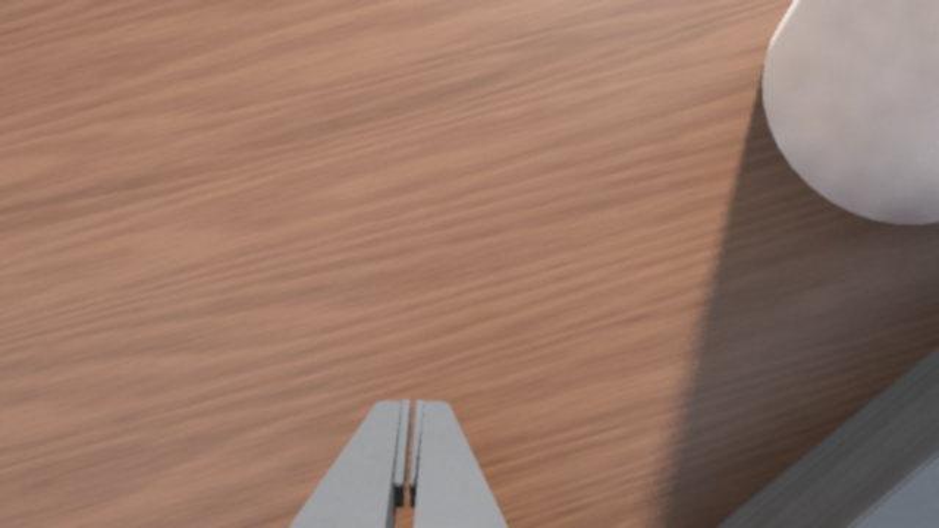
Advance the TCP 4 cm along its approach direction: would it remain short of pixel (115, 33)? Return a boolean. true
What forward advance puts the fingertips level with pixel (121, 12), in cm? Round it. about 7 cm
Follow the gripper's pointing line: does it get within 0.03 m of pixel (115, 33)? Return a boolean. false
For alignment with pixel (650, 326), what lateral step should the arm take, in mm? right by 43 mm
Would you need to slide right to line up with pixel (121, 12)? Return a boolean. false
